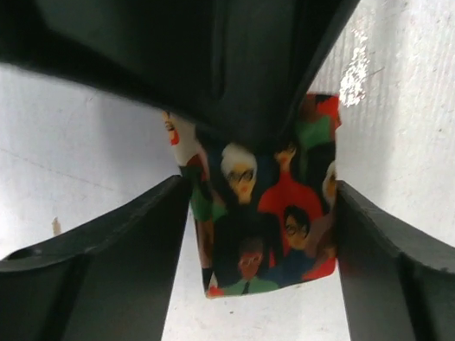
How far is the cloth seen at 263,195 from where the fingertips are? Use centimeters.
3.1
